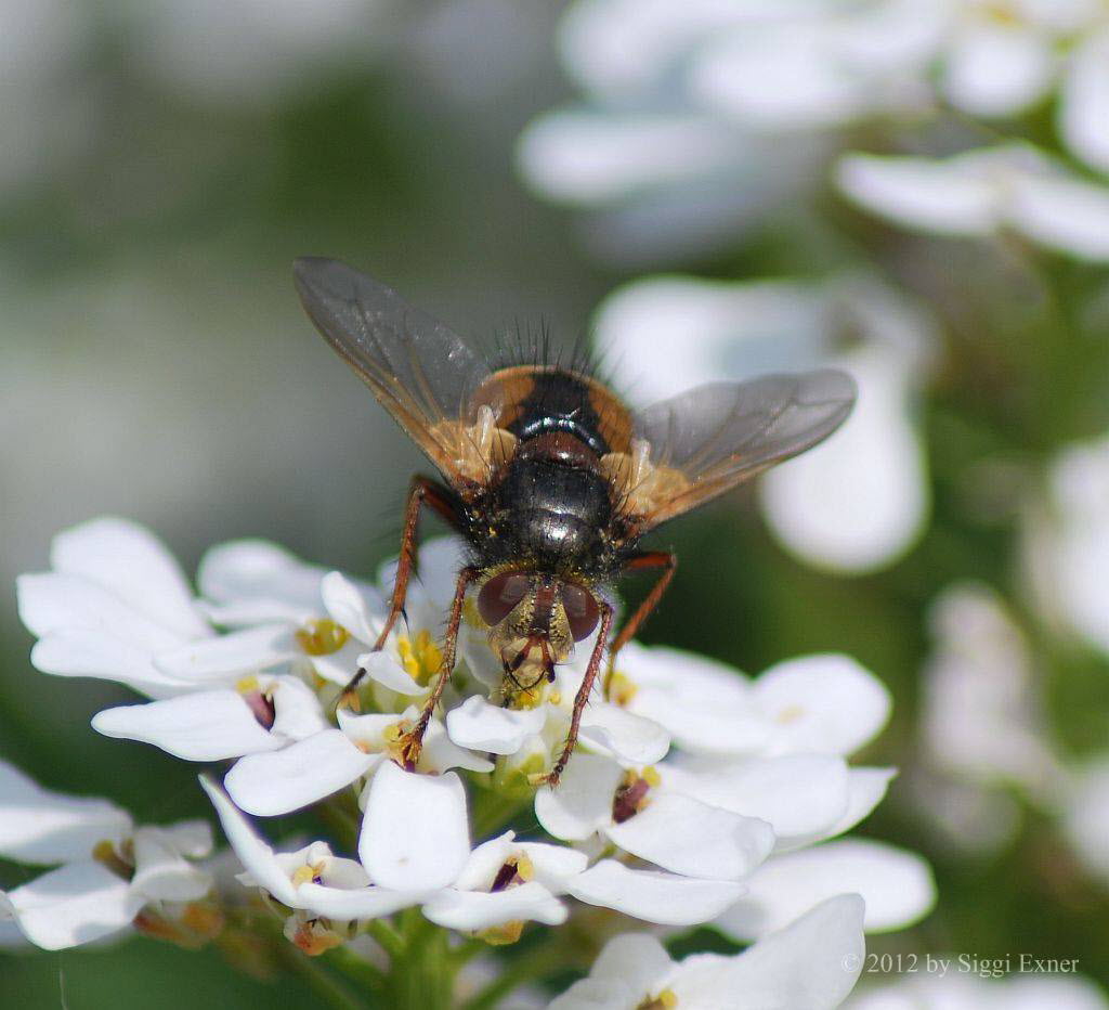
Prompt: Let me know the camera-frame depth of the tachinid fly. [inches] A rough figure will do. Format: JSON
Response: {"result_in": 3}

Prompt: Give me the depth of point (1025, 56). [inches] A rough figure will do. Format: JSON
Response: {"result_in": 4}

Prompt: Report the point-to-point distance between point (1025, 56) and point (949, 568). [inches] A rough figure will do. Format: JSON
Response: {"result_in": 1}

